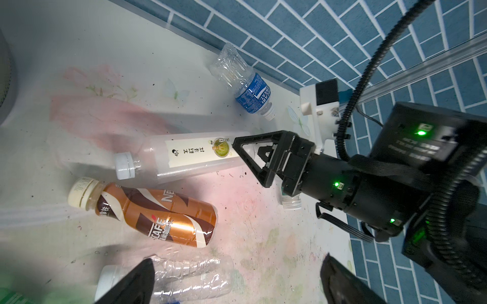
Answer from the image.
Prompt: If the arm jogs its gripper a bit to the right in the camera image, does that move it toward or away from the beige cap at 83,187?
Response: away from

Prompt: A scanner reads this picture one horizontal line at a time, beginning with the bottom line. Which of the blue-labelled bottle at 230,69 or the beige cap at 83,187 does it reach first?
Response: the beige cap

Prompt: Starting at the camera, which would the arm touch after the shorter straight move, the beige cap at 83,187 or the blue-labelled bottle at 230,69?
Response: the beige cap

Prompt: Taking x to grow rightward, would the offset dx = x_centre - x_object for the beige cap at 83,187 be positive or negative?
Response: positive

